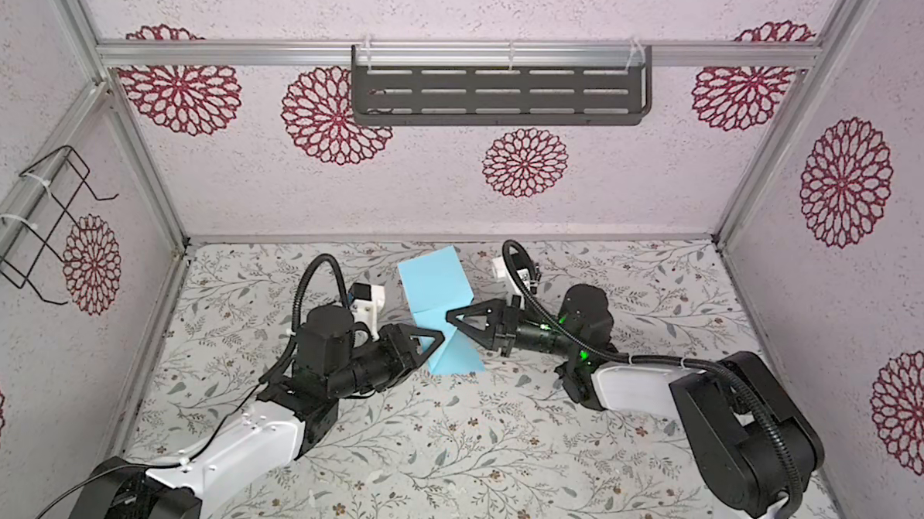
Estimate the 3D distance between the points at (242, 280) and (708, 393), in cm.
90.8
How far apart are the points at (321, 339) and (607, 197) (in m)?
0.808
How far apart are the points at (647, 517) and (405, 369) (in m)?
0.454
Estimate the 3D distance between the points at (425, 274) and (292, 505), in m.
0.407
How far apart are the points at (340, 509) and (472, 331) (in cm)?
34.3
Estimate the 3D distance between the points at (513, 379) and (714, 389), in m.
0.494
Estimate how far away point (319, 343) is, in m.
0.646
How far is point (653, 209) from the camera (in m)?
1.244
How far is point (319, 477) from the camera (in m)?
0.907
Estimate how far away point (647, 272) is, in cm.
118.7
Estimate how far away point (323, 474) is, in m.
0.910
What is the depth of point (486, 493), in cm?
89.1
